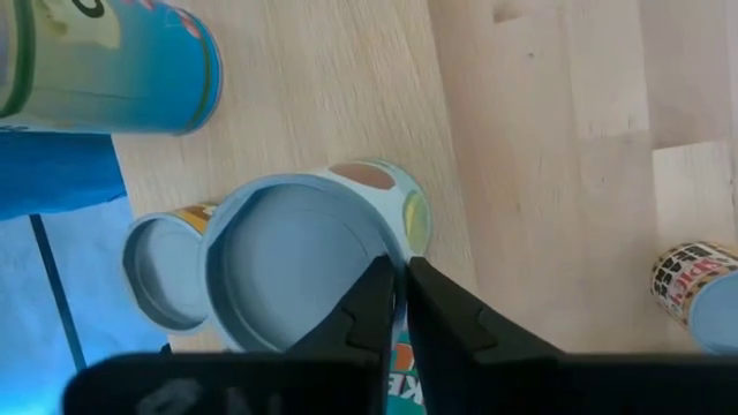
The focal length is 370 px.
Along the gripper's own axes, the can at [695, 270] is offset from the fingertips by 21.1 centimeters right, 7.3 centimeters down and 12.2 centimeters forward.
